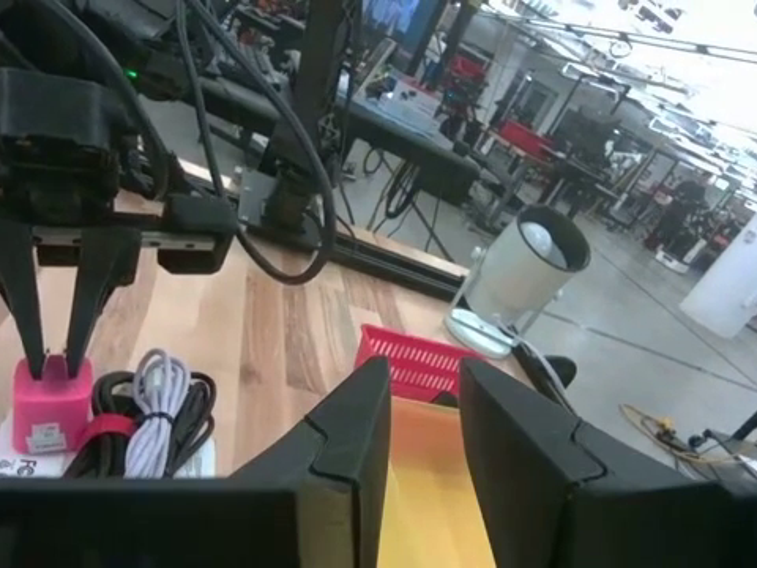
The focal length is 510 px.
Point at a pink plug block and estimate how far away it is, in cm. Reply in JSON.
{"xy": [51, 399], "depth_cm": 25.3}
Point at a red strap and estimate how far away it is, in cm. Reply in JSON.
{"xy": [108, 423], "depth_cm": 26.9}
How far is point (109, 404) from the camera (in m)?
0.287
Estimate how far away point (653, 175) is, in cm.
460.1
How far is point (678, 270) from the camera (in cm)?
458.5
